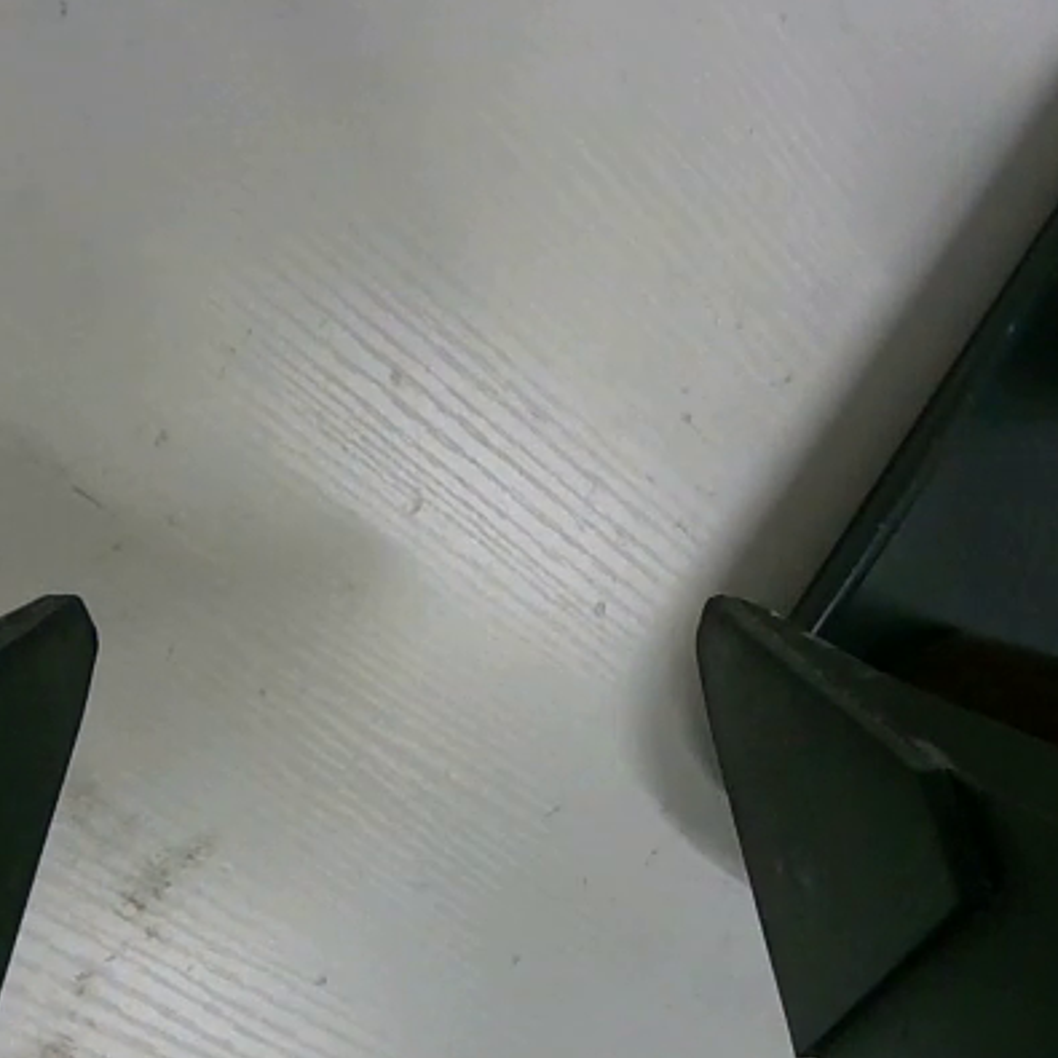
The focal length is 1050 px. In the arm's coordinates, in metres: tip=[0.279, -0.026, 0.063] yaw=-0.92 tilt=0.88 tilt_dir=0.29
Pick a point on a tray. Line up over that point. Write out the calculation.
Tray: at (1037, 523)
Spot straight below the gripper: (286, 571)
Offset right in the picture ≈ 0.200 m
Offset up in the picture ≈ 0.002 m
Picture right, in the arm's axes = (cos(yaw), sin(yaw)) = (cos(-0.92), sin(-0.92)) = (0.606, -0.796)
Picture up, in the arm's axes = (-sin(yaw), cos(yaw)) = (0.796, 0.606)
Move = offset right × picture right + offset up × picture up = 0.200 × (0.606, -0.796) + 0.002 × (0.796, 0.606) = (0.123, -0.158) m
Target = tip + move = (0.279, -0.026) + (0.123, -0.158) = (0.402, -0.184) m
Length of the move = √(0.123² + (-0.158)²) = 0.200 m
Lined up already (within 0.02 m)? 0.200 ≥ 0.02, so no
